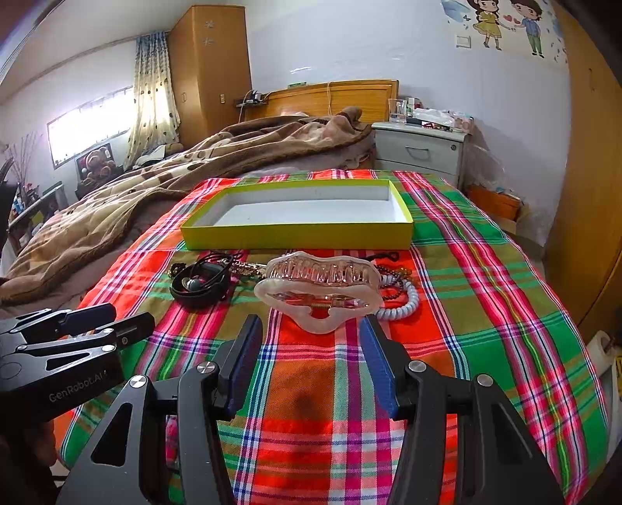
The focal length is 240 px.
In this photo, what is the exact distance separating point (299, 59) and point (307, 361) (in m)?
2.084

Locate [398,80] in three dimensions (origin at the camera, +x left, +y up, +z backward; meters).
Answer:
(-0.504, 1.022, -0.999)

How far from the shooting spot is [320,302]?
0.573ft

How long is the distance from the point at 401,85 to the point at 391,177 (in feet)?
3.774

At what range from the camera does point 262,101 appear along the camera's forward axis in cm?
167.9

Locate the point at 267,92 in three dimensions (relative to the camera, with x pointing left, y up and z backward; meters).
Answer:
(0.374, 1.524, -1.747)

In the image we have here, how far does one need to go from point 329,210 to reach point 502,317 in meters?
0.262

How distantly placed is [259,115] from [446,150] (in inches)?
66.06

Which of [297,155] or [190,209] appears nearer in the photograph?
[190,209]

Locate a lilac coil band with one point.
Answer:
(404, 307)

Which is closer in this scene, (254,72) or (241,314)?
(241,314)

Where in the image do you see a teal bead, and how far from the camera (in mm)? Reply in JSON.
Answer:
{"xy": [198, 286], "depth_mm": 209}

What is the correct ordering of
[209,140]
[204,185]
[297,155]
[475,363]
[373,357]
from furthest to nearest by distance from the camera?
1. [209,140]
2. [297,155]
3. [204,185]
4. [475,363]
5. [373,357]

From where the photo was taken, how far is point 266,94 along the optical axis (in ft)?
5.412

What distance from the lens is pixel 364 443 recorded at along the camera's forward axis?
0.338 feet

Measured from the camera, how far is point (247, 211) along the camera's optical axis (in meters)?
0.364

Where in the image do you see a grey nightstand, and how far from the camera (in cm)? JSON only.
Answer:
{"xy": [420, 150], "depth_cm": 82.0}

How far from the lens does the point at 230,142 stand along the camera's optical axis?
125.0 centimetres

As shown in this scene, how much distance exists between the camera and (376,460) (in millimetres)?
93

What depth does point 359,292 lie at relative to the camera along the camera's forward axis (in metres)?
0.156

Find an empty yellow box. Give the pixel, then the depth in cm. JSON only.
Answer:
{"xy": [296, 235], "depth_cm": 25.6}
